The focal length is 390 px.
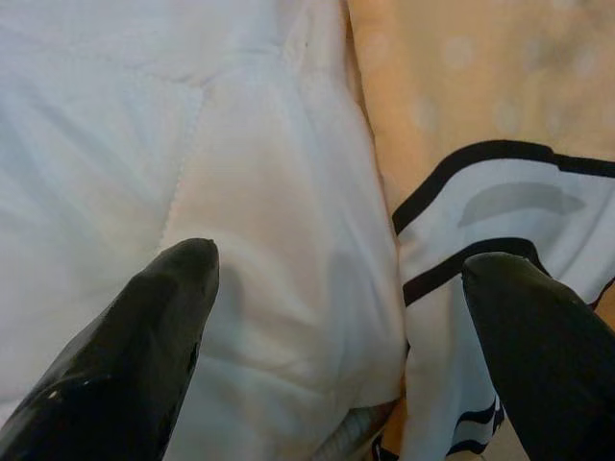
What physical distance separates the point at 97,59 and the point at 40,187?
0.05 metres

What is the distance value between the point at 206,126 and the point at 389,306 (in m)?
0.09

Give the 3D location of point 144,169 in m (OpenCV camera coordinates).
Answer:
(-0.052, -0.020, 0.121)

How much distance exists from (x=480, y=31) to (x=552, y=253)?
8.7cm

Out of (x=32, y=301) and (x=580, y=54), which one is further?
(x=580, y=54)

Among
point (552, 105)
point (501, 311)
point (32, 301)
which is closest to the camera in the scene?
point (501, 311)

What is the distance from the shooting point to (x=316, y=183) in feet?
0.41

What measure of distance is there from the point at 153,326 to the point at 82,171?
0.245 feet

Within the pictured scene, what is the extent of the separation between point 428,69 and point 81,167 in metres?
0.12

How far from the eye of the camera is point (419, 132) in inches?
4.99

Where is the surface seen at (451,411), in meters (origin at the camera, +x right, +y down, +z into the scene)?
(0.050, 0.064, 0.139)

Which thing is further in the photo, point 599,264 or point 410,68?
point 599,264

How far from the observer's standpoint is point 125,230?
0.391 ft

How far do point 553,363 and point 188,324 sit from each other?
0.07 m

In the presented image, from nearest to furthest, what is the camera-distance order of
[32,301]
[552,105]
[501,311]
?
1. [501,311]
2. [32,301]
3. [552,105]

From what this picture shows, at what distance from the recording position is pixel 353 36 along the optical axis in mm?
130

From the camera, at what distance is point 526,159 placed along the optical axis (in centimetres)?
13.5

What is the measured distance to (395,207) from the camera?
0.427ft

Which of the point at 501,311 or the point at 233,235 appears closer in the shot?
the point at 501,311

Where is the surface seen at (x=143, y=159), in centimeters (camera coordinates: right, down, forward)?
(-5.3, -2.3, 12.2)

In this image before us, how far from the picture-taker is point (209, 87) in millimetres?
132

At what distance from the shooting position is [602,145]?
15.1cm

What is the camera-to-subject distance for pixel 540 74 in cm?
13.9
